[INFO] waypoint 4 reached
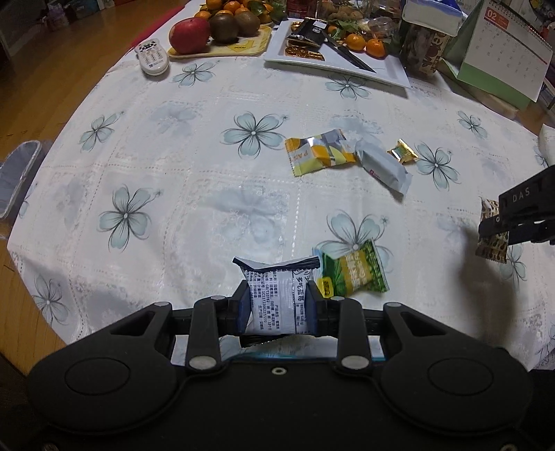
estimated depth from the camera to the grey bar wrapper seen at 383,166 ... 26.5 centimeters.
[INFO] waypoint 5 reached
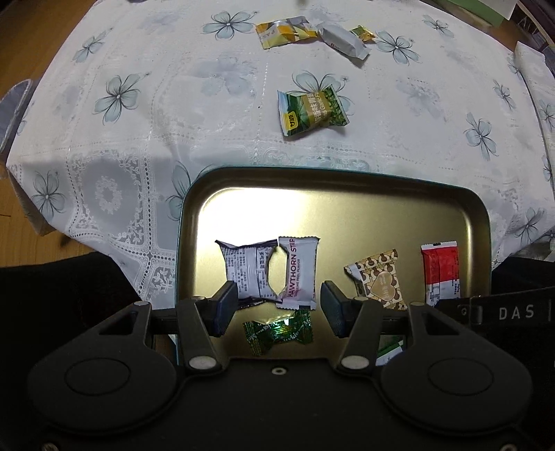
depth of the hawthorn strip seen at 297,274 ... 22.0 centimeters.
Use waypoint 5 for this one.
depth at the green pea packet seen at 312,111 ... 23.4 centimeters.
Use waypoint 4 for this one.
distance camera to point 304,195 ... 26.9 centimeters.
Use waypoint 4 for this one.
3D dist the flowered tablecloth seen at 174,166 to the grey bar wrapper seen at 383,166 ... 23.9 centimeters.
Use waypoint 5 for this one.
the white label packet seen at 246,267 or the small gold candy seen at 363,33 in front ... The white label packet.
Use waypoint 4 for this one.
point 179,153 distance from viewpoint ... 28.6 centimeters.
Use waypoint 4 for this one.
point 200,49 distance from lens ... 37.5 centimeters.
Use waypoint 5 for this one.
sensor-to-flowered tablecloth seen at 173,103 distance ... 24.9 centimeters.
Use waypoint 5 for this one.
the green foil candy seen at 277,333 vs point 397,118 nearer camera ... The green foil candy seen at 277,333.
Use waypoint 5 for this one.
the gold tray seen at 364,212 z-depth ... 23.7 centimeters.
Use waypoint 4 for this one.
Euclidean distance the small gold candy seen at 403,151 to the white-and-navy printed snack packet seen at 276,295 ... 24.3 centimeters.
